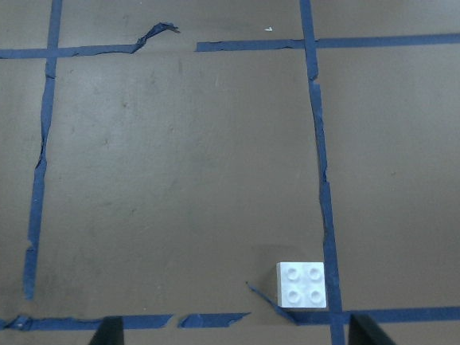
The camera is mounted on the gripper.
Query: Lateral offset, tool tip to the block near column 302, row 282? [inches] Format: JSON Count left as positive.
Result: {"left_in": -2.2}
